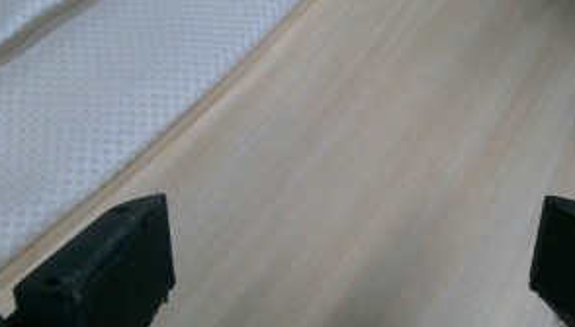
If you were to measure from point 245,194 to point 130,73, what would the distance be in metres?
0.071

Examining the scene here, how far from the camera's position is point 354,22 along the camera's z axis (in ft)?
0.654

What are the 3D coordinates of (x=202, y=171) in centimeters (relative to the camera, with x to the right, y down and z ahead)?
(-3.0, 0.3, 15.5)

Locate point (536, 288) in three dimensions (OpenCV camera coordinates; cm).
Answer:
(5.5, 2.8, 8.9)

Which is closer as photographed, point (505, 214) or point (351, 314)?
point (351, 314)

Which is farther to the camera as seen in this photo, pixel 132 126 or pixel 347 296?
pixel 132 126

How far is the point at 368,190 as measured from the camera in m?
0.155

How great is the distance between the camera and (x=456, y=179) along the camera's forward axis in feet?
0.525

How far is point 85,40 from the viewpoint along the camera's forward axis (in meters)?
0.184

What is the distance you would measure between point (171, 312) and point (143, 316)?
0.051 m

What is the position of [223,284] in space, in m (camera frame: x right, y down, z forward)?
(-0.020, 0.039, 0.135)

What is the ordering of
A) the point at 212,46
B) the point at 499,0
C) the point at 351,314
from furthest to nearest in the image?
the point at 499,0
the point at 212,46
the point at 351,314

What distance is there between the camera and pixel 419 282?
0.454 ft

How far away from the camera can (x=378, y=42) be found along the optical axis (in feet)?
0.637

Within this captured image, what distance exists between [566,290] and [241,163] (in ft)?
0.358

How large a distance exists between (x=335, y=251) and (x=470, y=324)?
0.050 meters

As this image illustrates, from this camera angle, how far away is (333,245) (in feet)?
0.471

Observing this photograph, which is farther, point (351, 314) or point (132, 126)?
point (132, 126)

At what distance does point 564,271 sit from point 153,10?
18.3 centimetres

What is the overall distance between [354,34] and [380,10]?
2.2 centimetres

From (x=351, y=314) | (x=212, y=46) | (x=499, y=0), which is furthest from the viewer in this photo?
(x=499, y=0)

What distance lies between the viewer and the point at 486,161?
6.49 inches

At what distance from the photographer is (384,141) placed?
16.7cm
